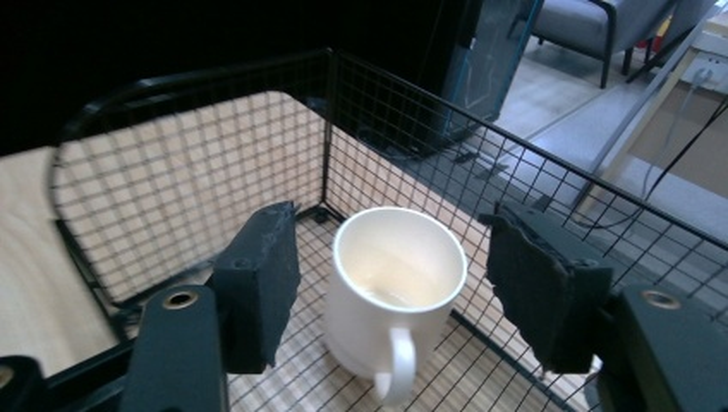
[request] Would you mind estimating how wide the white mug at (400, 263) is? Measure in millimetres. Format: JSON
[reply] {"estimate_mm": 67}
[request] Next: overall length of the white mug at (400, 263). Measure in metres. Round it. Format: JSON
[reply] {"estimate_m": 0.11}
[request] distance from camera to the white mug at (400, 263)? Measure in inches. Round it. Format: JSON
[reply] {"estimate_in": 11}
